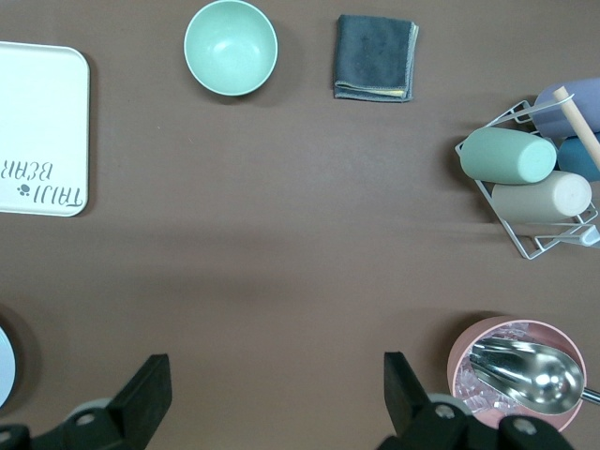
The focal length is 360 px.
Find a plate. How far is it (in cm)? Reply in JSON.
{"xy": [44, 79], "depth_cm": 57.3}
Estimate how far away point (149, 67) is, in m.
0.573
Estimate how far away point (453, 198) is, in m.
0.592
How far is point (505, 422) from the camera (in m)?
0.098
